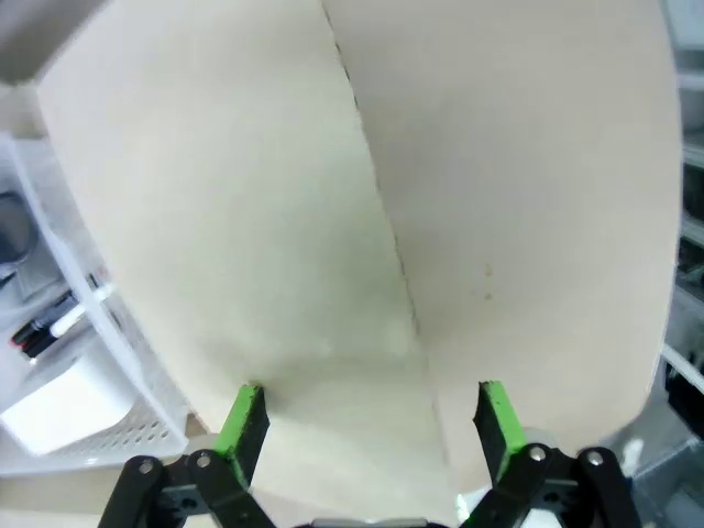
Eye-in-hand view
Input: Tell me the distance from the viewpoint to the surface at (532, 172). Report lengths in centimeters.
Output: 25.2 centimeters
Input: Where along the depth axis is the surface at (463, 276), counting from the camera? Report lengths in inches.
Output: 10.9 inches
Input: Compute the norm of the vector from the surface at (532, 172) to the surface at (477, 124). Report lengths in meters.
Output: 0.054 meters
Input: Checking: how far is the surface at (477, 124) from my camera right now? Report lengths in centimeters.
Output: 23.4 centimeters
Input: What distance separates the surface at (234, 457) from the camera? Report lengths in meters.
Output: 0.099 meters
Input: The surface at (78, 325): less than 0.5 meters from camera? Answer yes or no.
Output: yes
